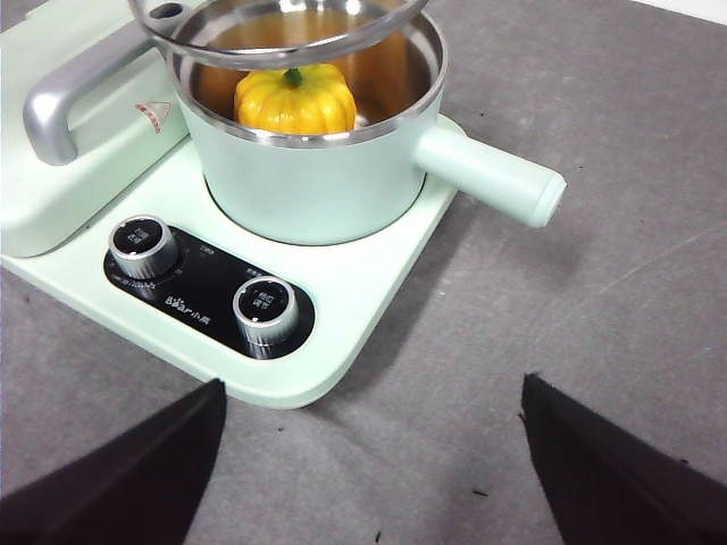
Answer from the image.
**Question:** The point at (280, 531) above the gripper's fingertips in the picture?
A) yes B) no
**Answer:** B

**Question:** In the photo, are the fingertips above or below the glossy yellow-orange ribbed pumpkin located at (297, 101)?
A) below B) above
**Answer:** A

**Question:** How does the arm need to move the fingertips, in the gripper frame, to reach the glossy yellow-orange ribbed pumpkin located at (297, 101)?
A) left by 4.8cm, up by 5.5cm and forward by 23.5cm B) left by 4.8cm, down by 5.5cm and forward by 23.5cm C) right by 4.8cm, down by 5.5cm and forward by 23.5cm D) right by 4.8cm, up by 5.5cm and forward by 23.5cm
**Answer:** A

